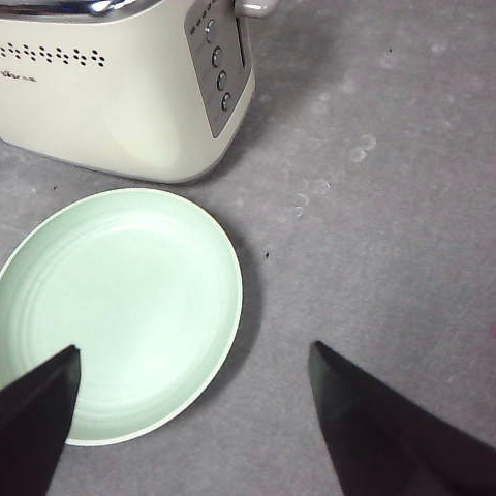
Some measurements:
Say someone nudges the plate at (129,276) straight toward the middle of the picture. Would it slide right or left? Right
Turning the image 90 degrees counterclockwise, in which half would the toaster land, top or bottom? Bottom
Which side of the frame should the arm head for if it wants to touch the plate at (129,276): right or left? Left
